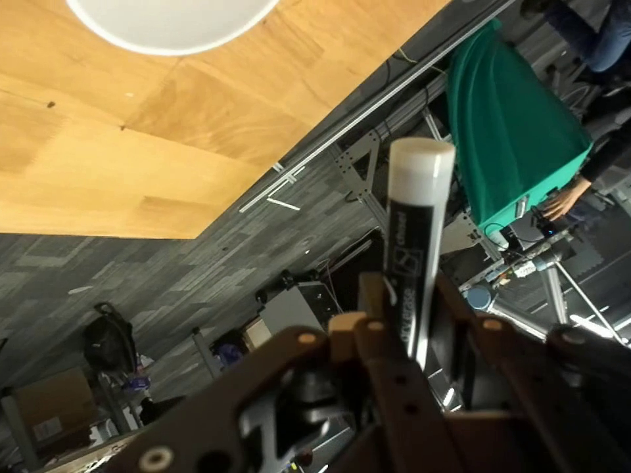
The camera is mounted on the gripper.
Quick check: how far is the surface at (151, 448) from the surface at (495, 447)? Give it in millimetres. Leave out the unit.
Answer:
62
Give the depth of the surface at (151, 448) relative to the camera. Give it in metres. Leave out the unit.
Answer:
0.085
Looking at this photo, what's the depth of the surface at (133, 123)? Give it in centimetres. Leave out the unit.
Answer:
39.7
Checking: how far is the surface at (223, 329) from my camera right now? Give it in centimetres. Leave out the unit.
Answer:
430.6
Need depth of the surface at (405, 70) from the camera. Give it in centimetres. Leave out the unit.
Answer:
221.2
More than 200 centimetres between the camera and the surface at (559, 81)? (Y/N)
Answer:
Y
